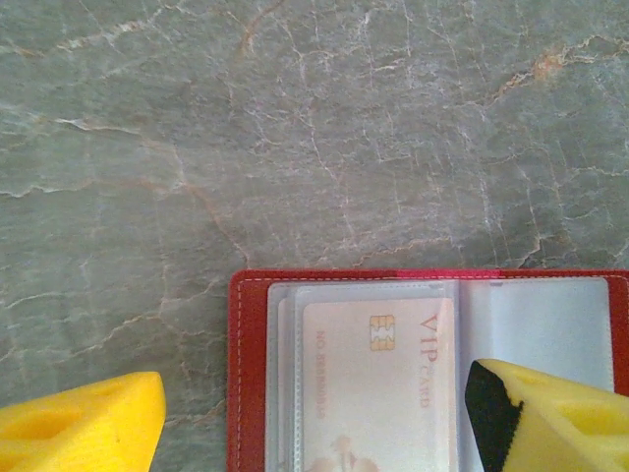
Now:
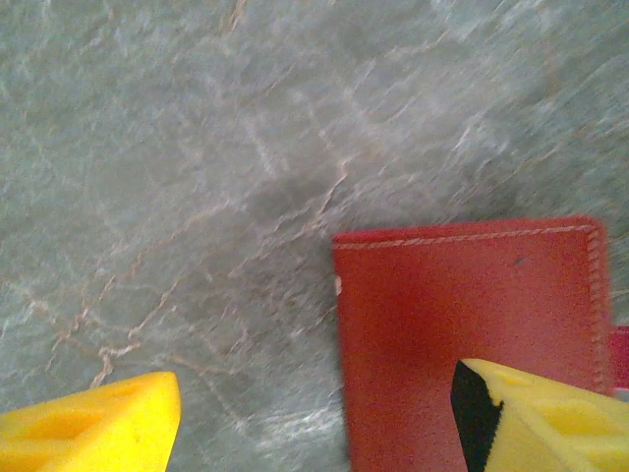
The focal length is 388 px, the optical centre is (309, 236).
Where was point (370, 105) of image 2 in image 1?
[567, 202]
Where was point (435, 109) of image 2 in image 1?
[608, 223]
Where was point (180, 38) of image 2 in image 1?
[453, 93]
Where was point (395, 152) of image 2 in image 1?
[575, 245]
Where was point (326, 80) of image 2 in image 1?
[544, 170]
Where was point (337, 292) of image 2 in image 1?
moved
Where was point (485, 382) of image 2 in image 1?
on the gripper
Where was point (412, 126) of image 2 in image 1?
[590, 229]
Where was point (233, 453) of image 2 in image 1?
out of view
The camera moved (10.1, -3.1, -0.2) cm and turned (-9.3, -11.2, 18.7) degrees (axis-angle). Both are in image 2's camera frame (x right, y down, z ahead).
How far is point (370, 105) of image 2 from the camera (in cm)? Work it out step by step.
In image 1: (567, 202)
Lens distortion: small
Corrected for the turn = (567, 202) rotated by (9.3, 11.2, -18.7) degrees = (668, 11)
Parallax in x = 668 − 370 = 298 px
Pixels from centre = 668 − 309 = 359 px
Depth = (focal length × move right − pixels from centre × move ahead) ÷ parallax = (388 × 10.1 − 359 × (-0.2)) ÷ 298 = (3918.8 − (-71.8)) ÷ 298 = 3990.6 ÷ 298 = 13.4 cm
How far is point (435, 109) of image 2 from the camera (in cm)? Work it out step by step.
In image 1: (608, 223)
Lens distortion: small
Corrected for the turn = (608, 223) rotated by (9.3, 11.2, -18.7) degrees = (731, 16)
Parallax in x = 731 − 435 = 296 px
Pixels from centre = 731 − 309 = 422 px
Depth = (focal length × move right − pixels from centre × move ahead) ÷ parallax = (388 × 10.1 − 422 × (-0.2)) ÷ 296 = (3918.8 − (-84.4)) ÷ 296 = 4003.2 ÷ 296 = 13.5 cm
